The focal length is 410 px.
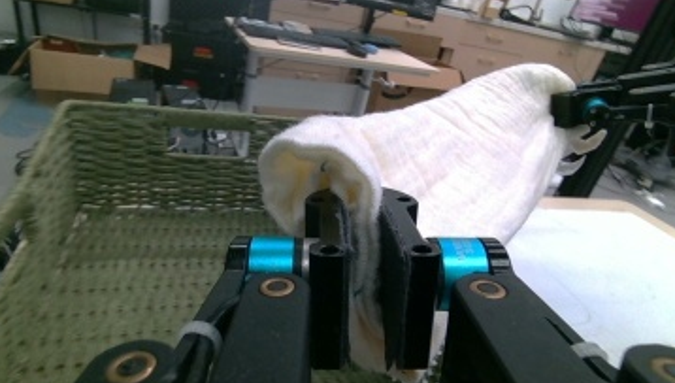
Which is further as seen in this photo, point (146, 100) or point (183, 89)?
point (183, 89)

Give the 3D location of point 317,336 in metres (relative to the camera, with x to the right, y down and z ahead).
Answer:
(-0.004, 0.029, 0.080)

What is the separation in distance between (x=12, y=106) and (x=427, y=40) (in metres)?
2.485

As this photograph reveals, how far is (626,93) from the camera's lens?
0.921 ft

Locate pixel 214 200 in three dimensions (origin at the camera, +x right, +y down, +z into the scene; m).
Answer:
(-0.135, 0.010, 0.441)

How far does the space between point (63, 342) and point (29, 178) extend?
0.384 feet

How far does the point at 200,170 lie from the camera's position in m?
0.422

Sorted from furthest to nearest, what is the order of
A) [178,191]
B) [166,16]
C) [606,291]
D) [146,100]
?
[166,16], [146,100], [606,291], [178,191]

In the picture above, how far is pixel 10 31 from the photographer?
245.5 cm

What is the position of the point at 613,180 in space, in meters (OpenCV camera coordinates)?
(1.974, -0.079, 3.016)

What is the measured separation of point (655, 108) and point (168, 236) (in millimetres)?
400

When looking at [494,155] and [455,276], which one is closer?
[455,276]

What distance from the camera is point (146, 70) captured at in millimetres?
2410

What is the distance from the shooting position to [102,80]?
2213 mm

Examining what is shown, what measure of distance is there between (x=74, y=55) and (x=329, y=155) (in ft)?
8.356

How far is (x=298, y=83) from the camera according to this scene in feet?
6.544

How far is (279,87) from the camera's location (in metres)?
1.971

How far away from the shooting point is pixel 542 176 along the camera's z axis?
0.824ft

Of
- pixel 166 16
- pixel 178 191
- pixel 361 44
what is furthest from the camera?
pixel 166 16

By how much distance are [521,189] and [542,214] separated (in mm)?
476

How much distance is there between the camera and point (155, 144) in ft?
1.295

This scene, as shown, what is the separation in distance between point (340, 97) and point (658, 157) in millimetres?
2747
